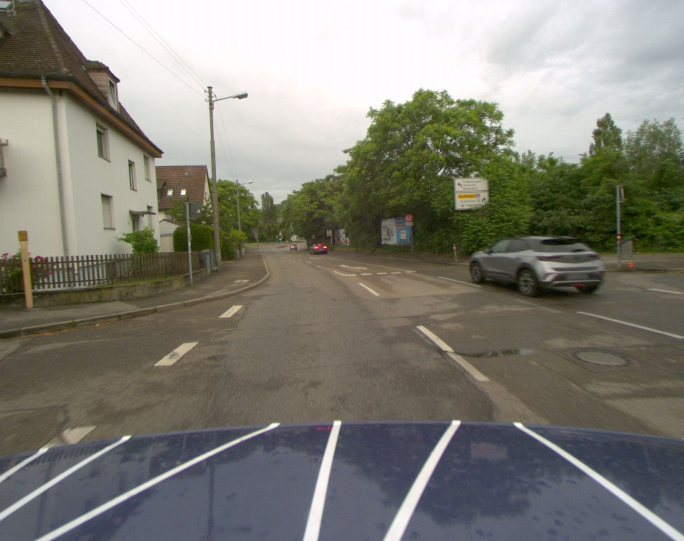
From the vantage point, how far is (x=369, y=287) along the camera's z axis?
12.1 meters

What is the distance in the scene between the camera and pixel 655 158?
25.9 m

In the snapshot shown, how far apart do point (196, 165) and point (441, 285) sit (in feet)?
135

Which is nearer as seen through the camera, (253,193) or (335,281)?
(335,281)

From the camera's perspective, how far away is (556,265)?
306 inches

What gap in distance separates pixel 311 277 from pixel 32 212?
405 inches

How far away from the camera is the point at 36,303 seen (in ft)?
26.5

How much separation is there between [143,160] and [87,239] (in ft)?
27.5

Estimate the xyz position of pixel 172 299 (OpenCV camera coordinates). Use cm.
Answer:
(-491, 81, 1019)

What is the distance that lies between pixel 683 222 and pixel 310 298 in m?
22.4

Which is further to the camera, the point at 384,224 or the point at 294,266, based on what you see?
the point at 384,224

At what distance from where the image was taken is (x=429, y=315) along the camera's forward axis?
7.56 meters

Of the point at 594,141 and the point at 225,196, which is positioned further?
the point at 225,196

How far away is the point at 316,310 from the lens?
342 inches

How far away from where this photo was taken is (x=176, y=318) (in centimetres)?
828

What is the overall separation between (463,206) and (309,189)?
40.6 meters

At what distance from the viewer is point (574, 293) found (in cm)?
735

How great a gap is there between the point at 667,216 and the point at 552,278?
18593 millimetres

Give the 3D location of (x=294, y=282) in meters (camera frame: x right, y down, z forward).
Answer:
(-2.01, 0.48, 14.69)

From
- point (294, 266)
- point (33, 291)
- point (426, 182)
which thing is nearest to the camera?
point (33, 291)

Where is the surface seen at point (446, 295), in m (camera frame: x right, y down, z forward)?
(2.94, 0.67, 10.03)

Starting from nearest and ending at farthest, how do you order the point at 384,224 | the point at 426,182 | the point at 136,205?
the point at 136,205 → the point at 426,182 → the point at 384,224

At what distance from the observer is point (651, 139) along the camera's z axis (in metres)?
26.5
